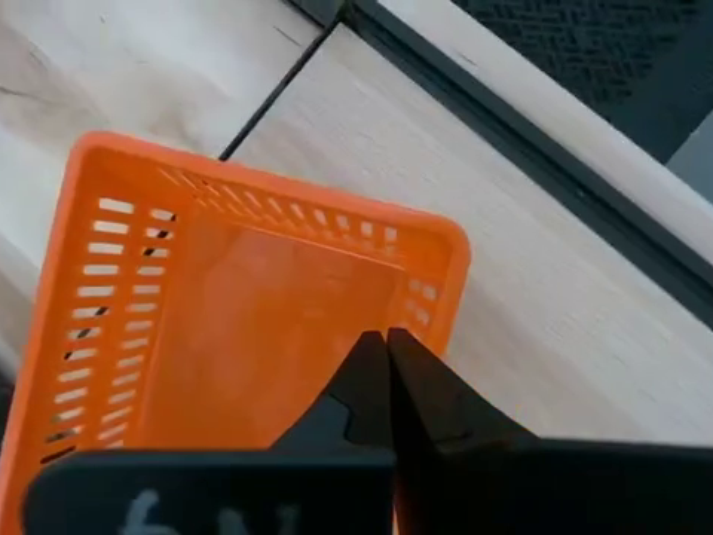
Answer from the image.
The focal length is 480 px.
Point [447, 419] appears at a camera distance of 66mm.
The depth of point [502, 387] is 173mm.
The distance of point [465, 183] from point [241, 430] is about 120mm.
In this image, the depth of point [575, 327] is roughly 170mm.
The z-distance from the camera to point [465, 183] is 172mm.
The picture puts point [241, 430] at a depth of 173mm.
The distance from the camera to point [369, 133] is 173mm.
